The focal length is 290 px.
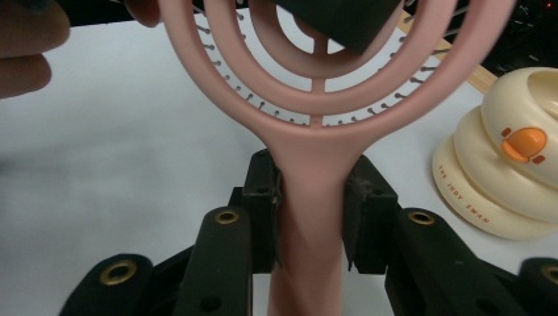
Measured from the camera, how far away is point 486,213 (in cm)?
20.8

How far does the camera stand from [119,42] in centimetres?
31.5

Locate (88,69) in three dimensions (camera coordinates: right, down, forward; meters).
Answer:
(-0.190, -0.089, 0.284)

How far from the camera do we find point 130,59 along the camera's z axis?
300mm

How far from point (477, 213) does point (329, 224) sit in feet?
0.61

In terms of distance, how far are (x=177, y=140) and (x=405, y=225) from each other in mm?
214

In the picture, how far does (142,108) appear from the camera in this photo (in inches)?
10.27

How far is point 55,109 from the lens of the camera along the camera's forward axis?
247mm

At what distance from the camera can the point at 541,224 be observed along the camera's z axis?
203 mm

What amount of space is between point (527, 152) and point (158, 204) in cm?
23.9

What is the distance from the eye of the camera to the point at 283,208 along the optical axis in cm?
8.5

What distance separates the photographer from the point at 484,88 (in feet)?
1.28

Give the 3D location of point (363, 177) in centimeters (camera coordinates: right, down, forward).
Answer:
(2.4, 0.5, 8.0)

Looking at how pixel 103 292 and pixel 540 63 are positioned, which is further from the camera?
pixel 540 63

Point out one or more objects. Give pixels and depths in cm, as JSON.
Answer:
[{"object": "pink hairbrush", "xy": [309, 163], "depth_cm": 7.4}]

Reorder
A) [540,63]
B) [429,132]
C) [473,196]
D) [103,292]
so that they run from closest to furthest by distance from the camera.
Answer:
[103,292], [473,196], [429,132], [540,63]

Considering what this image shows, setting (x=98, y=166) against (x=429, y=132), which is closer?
(x=98, y=166)

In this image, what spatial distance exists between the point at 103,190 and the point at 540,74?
0.32 meters
